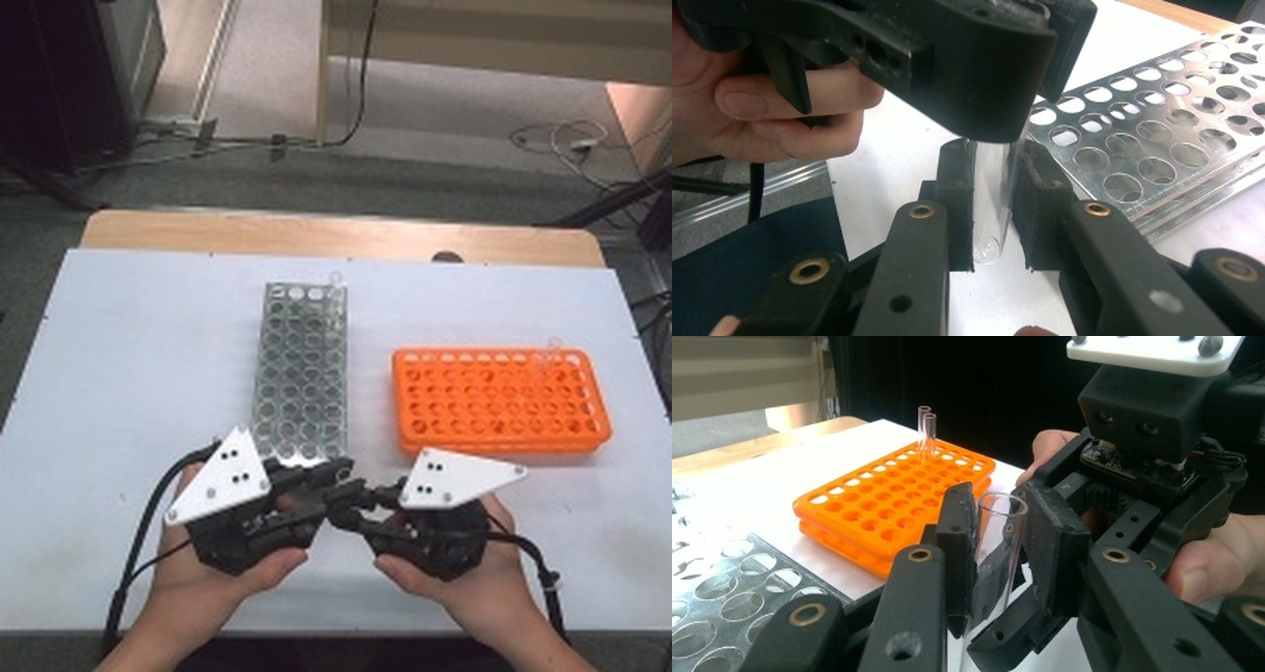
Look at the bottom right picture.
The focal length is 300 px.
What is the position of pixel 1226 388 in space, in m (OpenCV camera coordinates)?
(0.080, -0.036, 0.094)

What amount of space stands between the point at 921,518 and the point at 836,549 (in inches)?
3.39

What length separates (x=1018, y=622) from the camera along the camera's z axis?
0.310 feet

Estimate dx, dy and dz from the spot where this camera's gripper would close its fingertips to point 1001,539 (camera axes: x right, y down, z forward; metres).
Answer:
(0.000, 0.008, -0.025)

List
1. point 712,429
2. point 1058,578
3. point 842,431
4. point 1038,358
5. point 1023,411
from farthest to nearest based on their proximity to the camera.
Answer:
1. point 712,429
2. point 1023,411
3. point 1038,358
4. point 842,431
5. point 1058,578

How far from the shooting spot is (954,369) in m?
1.206

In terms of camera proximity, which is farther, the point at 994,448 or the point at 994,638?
the point at 994,448

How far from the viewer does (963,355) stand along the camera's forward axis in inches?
45.83

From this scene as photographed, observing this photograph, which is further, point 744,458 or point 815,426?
point 815,426

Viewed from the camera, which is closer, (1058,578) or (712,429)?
(1058,578)

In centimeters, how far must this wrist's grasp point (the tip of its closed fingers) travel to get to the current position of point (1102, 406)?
5.7

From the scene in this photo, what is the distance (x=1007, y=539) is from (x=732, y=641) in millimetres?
152

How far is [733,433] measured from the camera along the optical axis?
191.7 centimetres

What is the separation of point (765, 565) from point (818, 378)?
177.9cm

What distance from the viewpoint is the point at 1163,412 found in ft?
0.322

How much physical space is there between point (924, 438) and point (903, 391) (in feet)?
3.632

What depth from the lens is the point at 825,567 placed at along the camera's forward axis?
28.9 cm

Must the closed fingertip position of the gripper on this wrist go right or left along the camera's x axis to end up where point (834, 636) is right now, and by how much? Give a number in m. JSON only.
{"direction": "left", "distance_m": 0.034}

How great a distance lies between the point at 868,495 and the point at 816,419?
1.693 metres

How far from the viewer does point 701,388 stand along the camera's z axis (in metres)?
1.274

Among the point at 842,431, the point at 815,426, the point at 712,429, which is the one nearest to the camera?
the point at 842,431

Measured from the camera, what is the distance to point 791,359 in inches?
59.67

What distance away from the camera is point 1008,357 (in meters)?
1.074

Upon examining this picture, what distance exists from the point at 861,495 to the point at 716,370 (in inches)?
58.53

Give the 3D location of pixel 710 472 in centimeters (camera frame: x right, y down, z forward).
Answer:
(-33.2, -4.1, 38.8)

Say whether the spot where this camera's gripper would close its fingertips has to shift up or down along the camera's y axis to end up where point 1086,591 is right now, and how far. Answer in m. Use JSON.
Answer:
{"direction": "down", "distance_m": 0.019}

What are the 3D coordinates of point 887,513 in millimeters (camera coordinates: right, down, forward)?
(-80, 9, 302)
